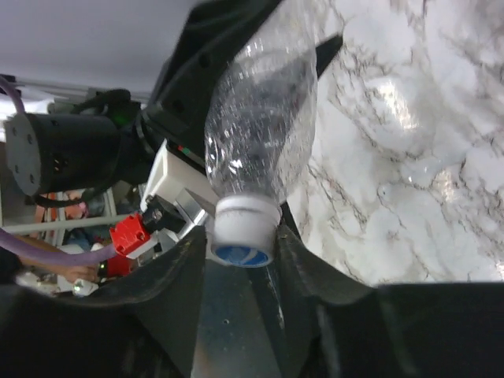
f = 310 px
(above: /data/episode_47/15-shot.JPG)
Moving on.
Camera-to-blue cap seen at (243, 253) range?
Approx. 0.138 m.
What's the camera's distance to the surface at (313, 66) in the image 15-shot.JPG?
Approx. 0.181 m.
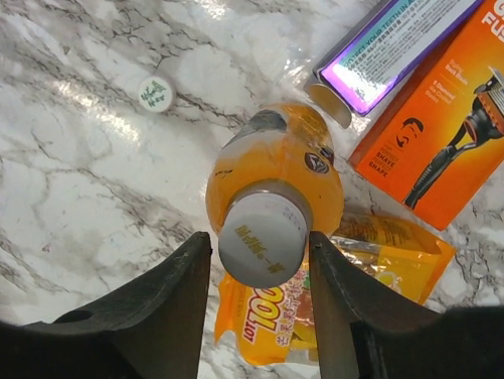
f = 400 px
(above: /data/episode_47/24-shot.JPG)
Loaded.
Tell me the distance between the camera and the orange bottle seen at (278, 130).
Approx. 0.189 m.
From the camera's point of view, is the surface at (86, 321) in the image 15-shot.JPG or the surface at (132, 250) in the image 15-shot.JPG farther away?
The surface at (132, 250) in the image 15-shot.JPG.
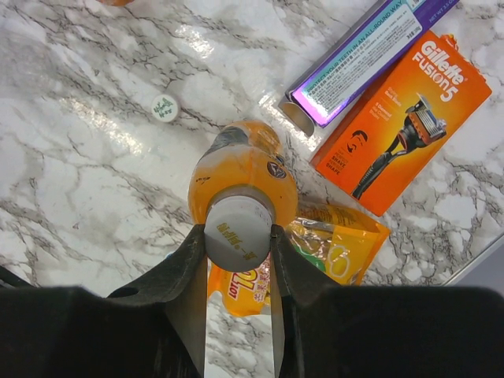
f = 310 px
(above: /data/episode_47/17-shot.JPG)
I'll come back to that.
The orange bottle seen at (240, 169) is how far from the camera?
Approx. 0.162 m.
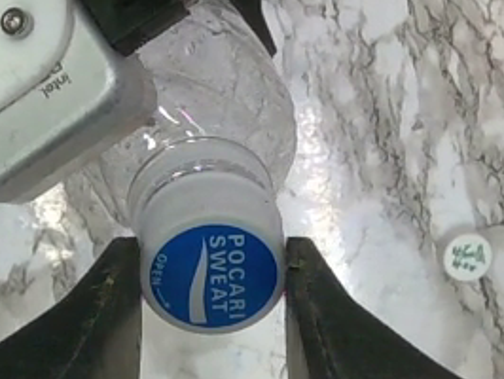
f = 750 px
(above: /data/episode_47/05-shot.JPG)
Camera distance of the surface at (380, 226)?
Approx. 0.436 m.
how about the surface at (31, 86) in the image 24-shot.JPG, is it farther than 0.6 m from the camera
No.
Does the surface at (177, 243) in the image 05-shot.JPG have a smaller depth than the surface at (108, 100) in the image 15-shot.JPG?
Yes.
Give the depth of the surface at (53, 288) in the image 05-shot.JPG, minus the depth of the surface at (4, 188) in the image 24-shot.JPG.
0.065 m.
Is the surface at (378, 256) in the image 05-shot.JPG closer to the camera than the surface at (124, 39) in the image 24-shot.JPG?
No.
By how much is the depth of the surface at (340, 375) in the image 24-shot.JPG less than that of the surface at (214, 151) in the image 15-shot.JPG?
0.083 m.
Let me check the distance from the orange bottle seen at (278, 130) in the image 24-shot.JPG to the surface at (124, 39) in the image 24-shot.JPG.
Approx. 0.201 m.
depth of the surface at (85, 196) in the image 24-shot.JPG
Approx. 0.366 m.
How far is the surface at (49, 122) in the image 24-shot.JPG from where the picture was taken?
Approx. 0.347 m.
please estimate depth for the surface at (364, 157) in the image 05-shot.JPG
Approx. 0.426 m.
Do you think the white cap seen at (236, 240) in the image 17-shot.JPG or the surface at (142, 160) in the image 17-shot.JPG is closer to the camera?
The white cap seen at (236, 240) in the image 17-shot.JPG.
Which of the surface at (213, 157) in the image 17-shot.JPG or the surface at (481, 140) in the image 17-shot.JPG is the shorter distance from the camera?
The surface at (213, 157) in the image 17-shot.JPG.
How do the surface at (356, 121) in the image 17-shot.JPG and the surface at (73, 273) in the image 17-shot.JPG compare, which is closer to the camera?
The surface at (356, 121) in the image 17-shot.JPG.
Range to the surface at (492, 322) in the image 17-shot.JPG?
Approx. 0.032 m.
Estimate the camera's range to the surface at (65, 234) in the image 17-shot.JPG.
Approx. 0.378 m.
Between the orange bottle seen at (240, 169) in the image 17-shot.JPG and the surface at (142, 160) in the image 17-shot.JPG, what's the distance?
Approx. 0.229 m.
